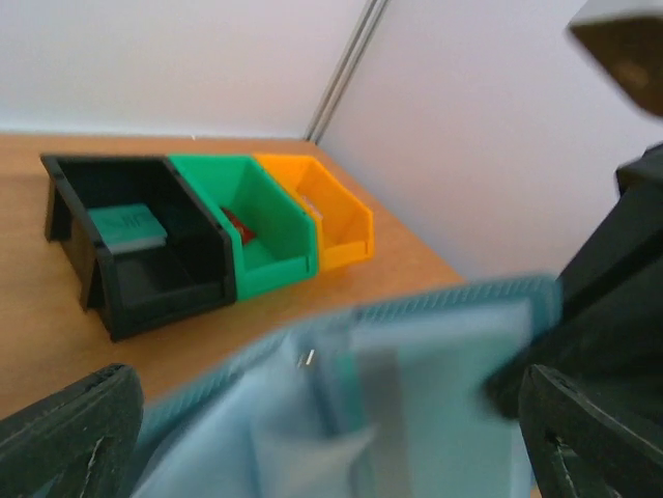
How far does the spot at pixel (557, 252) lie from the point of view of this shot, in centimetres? Approx. 64.5 centimetres
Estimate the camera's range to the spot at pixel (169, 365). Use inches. Approx. 13.8 inches
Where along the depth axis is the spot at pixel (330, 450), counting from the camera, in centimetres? Approx. 13.2 centimetres
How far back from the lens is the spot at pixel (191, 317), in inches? Approx. 14.6 inches
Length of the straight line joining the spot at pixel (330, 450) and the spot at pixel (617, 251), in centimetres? Approx. 10.8 centimetres
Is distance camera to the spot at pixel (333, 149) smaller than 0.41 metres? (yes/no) No
